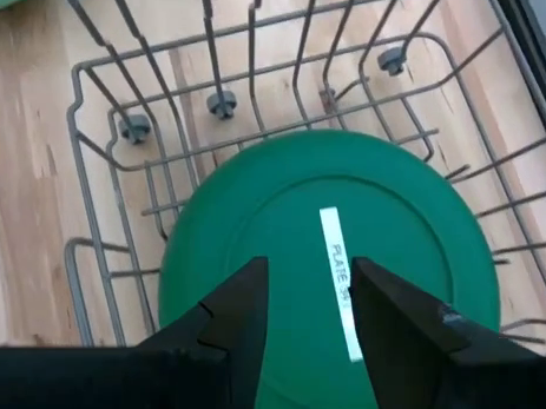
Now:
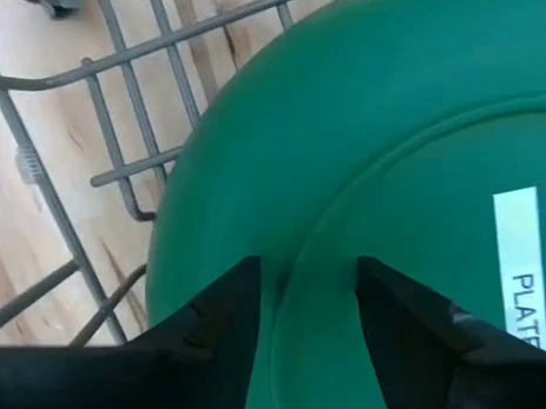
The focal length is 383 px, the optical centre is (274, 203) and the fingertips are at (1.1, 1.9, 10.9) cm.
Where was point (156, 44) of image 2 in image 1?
[180, 156]
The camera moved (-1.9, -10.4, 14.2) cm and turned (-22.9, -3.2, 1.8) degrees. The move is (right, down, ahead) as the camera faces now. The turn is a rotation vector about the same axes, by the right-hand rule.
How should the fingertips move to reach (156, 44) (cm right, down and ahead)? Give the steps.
In image 1: (180, 156)
Lens distortion: small
With the camera's turn undone = (180, 156) rotated by (22.9, 3.2, -1.8) degrees = (187, -12)
Disparity in y = -12 - 44 = -56 px
Pixels from centre = -12 - 203 = -215 px
Depth = (focal length · move down - pixels from centre · move ahead) / disparity = (383 · (-10.4) - (-215) · 14.2) / (-56) = (-3983.2 - (-3053)) / (-56) = -930.2 / (-56) = 16.6 cm
Right of the camera = (x - centre x) · depth / focal length = (156 - 274) · 16.6 / 383 = -5.1 cm
Down from the camera = (y - centre y) · depth / focal length = (44 - 203) · 16.6 / 383 = -6.9 cm
From the fingertips = (right, down, depth) - fingertips = (-5.1, -6.9, 16.6) - (1.1, 1.9, 10.9) = (-6.2, -8.8, 5.7) cm
Between the fingers? no
